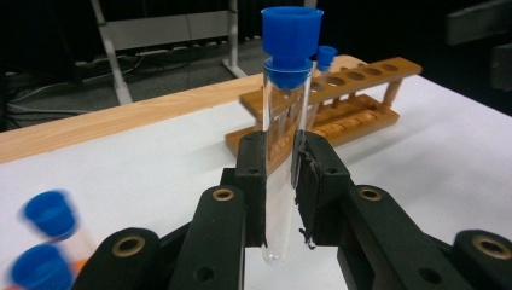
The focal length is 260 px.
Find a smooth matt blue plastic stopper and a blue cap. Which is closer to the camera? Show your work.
Smooth matt blue plastic stopper: at (290, 22), depth: about 5.7 cm
Blue cap: at (48, 212), depth: about 10.8 cm
Comparison: 5.7 < 10.8
Closer to the camera: smooth matt blue plastic stopper
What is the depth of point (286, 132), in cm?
7.4
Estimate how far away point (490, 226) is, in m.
0.252
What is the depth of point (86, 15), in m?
1.688
